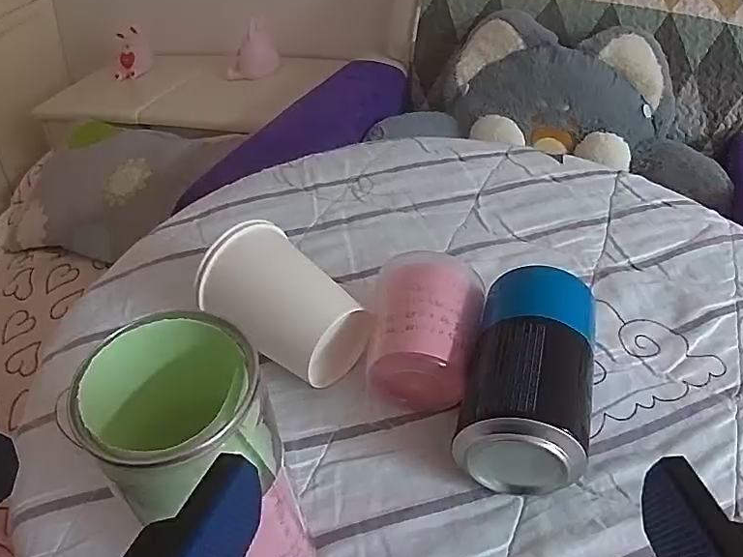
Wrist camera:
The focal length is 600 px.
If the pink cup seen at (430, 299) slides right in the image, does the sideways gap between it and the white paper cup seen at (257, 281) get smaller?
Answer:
No
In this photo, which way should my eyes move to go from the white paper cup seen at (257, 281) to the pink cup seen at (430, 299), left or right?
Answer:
Right
